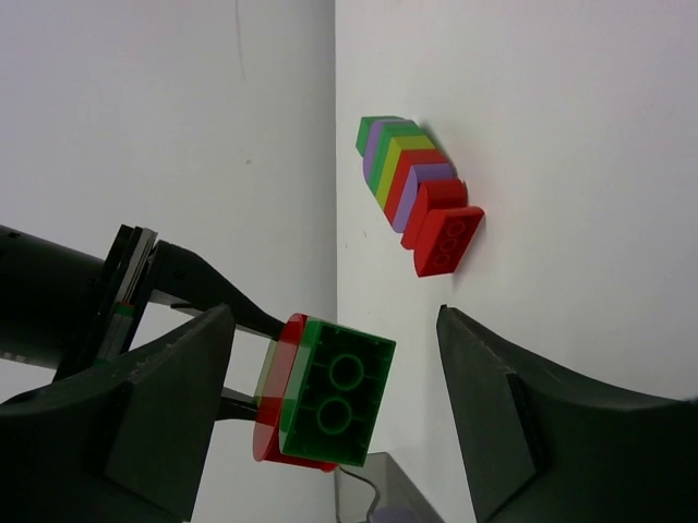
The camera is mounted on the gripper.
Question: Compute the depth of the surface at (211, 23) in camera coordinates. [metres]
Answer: 0.656

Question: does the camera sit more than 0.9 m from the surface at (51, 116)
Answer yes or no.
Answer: No

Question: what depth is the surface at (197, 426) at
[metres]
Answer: 0.117

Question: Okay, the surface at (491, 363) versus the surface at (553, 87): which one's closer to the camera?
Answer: surface at (491, 363)

